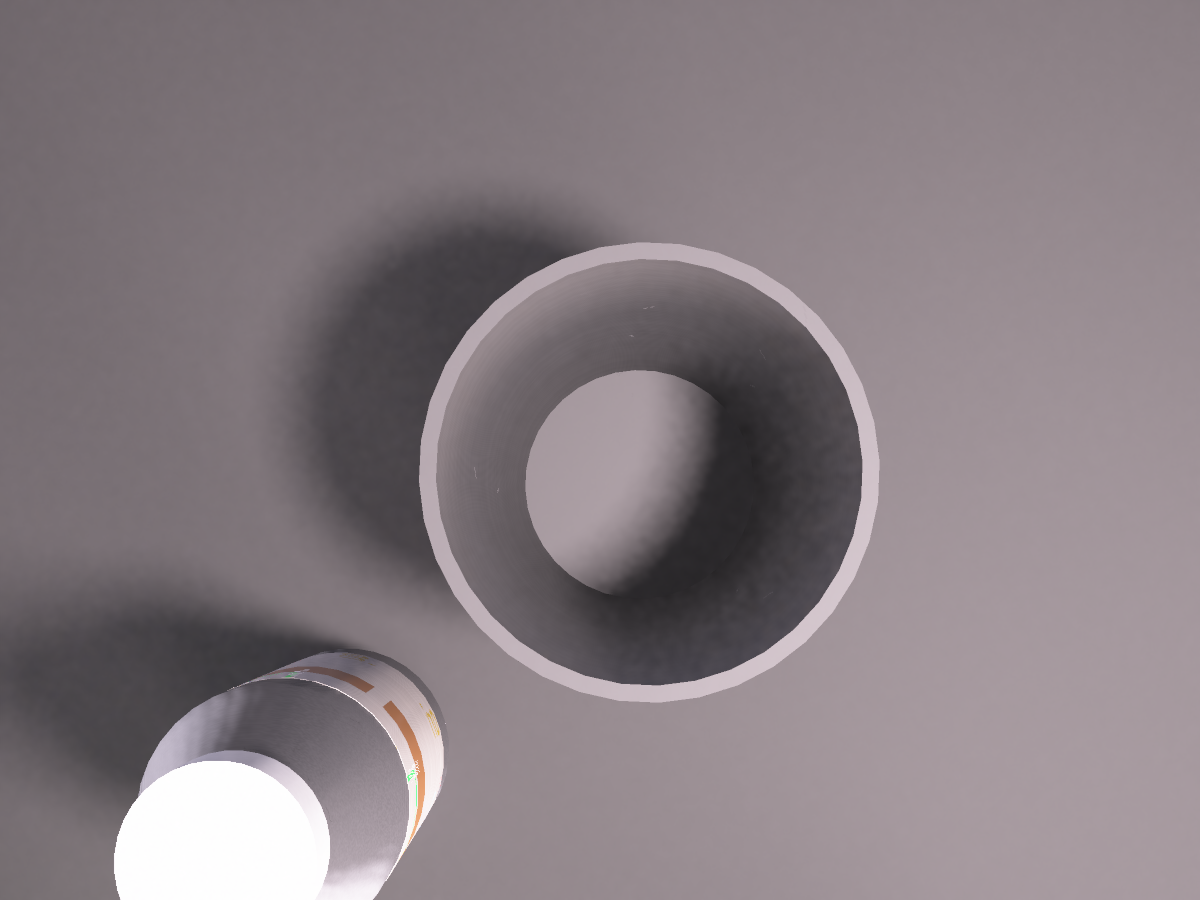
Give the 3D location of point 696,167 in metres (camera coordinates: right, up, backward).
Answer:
(0.022, 0.064, -0.420)

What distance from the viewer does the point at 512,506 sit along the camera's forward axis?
39.5cm

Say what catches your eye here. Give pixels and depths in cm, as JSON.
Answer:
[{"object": "bottle", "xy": [288, 786], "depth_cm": 27.5}]

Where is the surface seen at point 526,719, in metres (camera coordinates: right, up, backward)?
(-0.017, -0.061, -0.414)

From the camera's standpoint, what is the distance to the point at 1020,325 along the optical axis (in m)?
0.418

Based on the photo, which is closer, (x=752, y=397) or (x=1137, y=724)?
(x=752, y=397)

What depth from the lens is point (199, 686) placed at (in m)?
0.415

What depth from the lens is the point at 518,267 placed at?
419mm

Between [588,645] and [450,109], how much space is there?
0.138 m

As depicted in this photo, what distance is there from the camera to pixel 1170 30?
0.421 meters

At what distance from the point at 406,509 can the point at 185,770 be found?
0.149 metres

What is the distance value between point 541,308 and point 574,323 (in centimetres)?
2.2

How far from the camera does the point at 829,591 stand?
12.83 inches

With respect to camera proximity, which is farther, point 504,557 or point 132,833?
point 504,557

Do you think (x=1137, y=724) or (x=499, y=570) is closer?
(x=499, y=570)

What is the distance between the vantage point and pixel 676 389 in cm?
41.4

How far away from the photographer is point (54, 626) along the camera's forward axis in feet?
1.363

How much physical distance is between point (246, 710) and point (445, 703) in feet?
0.366
